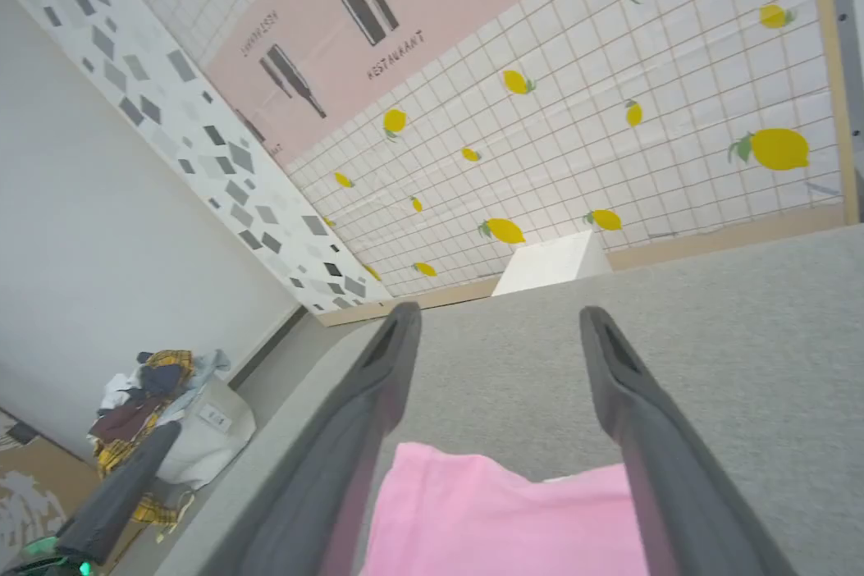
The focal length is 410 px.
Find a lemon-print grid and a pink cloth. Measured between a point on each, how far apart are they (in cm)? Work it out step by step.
Lemon-print grid: pixel (561, 168), depth ≈ 86.8 cm
Pink cloth: pixel (470, 521), depth ≈ 23.6 cm
Gap in the image plane ≈ 41.4 cm
Depth gap = 86.8 - 23.6 = 63.2 cm
Straight-line distance = √(gap in the image plane² + depth gap²) = √(41.4² + 63.2²) = 75.6 cm
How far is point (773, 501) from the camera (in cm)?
18.0
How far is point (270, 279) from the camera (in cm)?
196.0
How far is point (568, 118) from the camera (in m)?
0.793
